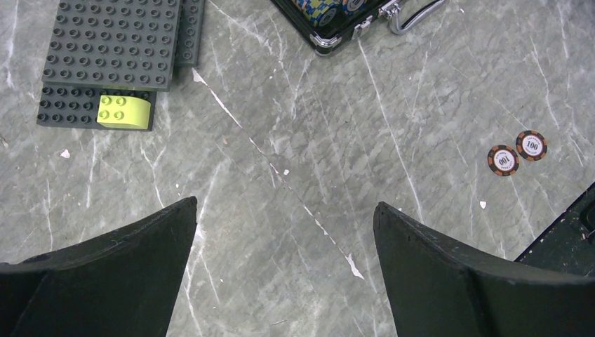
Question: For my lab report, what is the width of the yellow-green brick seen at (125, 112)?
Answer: About 3.6 centimetres

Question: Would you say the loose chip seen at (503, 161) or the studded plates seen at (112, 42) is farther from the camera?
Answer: The loose chip

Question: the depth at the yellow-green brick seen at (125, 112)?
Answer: About 33.3 centimetres

